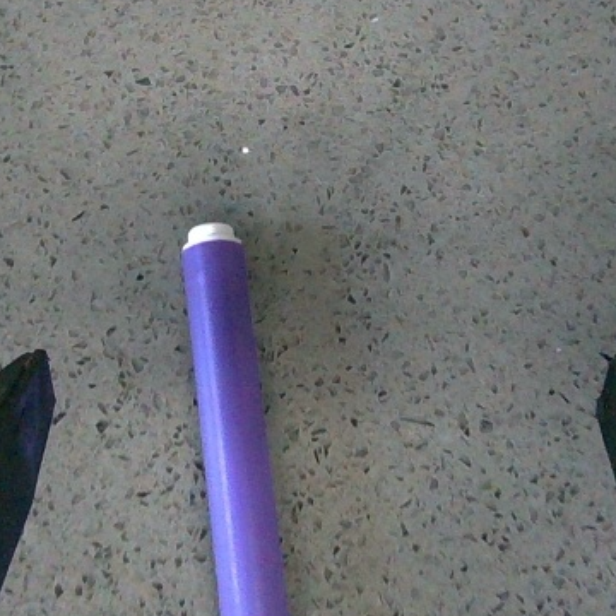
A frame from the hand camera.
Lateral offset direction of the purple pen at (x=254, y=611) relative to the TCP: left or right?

left

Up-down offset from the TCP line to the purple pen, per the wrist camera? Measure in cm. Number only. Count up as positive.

-7

